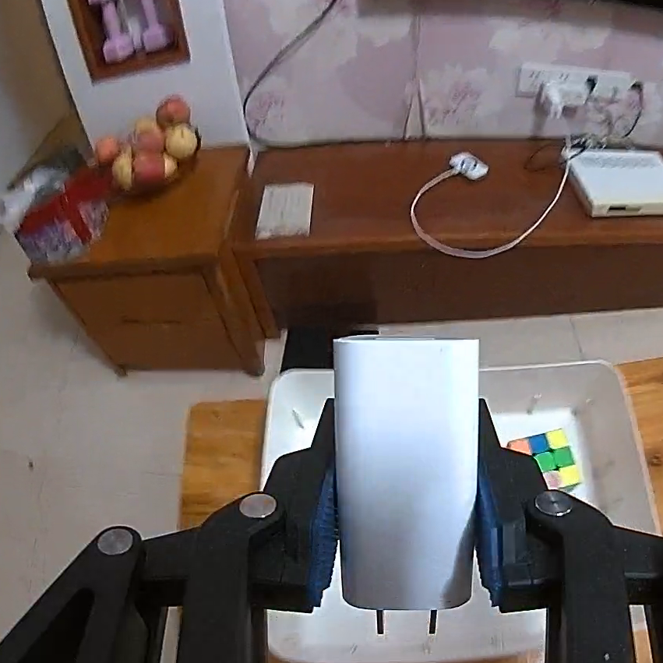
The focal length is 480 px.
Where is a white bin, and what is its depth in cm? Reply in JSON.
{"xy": [632, 456], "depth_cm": 35.1}
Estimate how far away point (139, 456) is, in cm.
102.8
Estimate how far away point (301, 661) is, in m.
0.245
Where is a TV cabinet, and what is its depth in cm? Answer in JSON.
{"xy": [516, 223], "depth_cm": 104.8}
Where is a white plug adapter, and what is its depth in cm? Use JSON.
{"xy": [406, 472], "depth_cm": 8.0}
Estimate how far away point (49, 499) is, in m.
0.914
